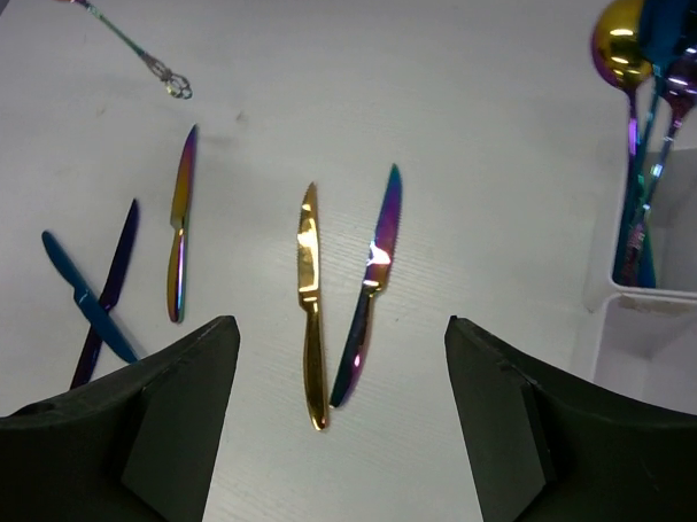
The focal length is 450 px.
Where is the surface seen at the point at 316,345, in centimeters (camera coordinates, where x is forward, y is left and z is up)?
(37.3, 2.7, -7.0)

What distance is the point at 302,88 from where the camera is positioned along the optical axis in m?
0.465

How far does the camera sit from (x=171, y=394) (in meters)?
0.094

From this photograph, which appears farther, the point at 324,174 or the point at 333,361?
the point at 324,174

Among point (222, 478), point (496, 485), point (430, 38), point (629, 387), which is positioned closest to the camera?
point (496, 485)

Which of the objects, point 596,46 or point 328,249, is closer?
point 596,46

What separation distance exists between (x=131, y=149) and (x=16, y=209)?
16.0cm

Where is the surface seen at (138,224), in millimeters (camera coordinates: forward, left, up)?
(464, 218, 38)

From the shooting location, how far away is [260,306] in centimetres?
39.9

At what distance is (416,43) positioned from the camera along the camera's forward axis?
44.7 centimetres

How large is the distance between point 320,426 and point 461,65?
345 millimetres

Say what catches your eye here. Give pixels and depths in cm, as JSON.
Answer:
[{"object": "white caddy", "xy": [653, 298], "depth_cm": 25.3}]

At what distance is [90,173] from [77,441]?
0.527 m

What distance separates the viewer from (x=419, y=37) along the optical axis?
1.470ft

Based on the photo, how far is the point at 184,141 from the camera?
48.3 centimetres

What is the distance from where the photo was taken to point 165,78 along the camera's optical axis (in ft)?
1.686

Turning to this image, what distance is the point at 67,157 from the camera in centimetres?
52.2

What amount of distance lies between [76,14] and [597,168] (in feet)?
2.207
